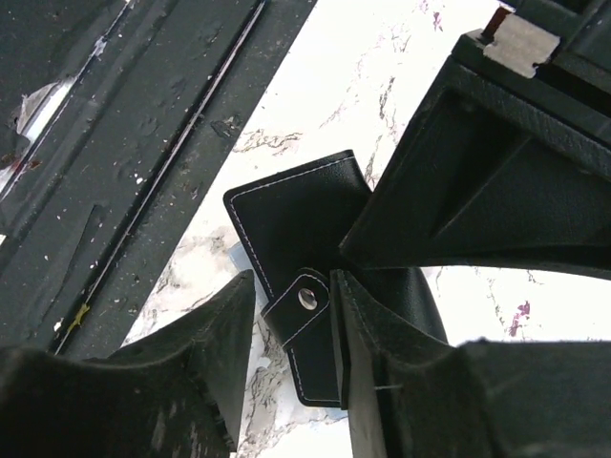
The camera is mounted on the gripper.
Is point column 95, row 265 or the little strap at column 304, row 329 the nearer one?
little strap at column 304, row 329
Length of the straight line joining the little strap at column 304, row 329 and point column 44, row 180 (cm)? Leave out the unit.
16.4
I'd like the distance from the camera to point column 62, row 247. In cm, please. Leave out the unit.
20.1
How far does the camera sit from point column 44, row 180 (cm)? Leave out the unit.
20.2
Looking at this photo, would you say point column 32, row 72 is nearer to the camera than point column 583, row 209?
No
In this photo, does point column 413, row 177 lie less than 20 centimeters from the point the shot was taken from?
Yes
